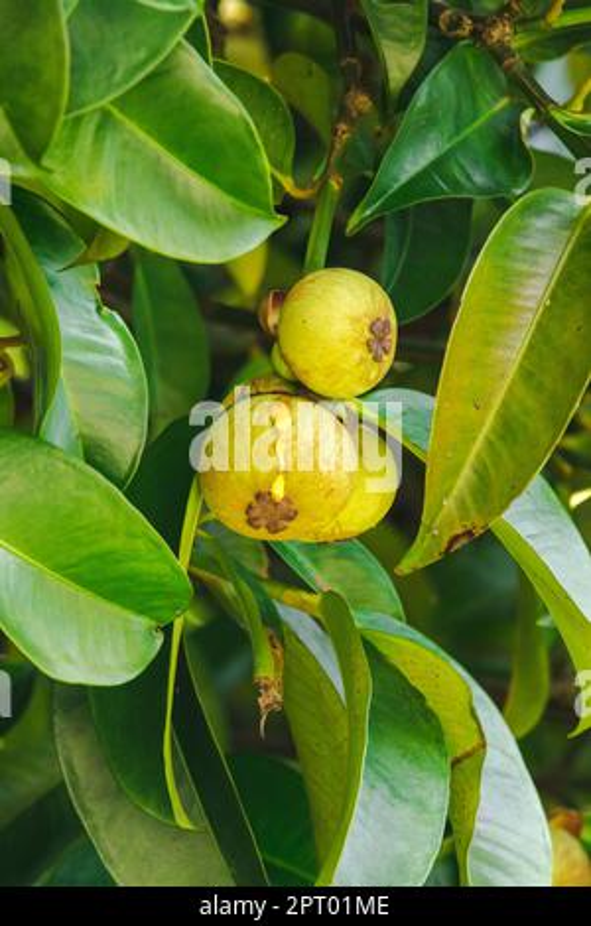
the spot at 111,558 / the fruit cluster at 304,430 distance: 8.2 cm.
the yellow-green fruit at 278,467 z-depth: 83.6 cm.
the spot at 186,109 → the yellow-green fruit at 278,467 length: 12.8 cm.
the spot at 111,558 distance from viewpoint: 81.2 cm.
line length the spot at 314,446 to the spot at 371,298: 5.9 cm.
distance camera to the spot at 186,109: 79.6 cm.
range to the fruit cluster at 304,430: 83.8 cm.
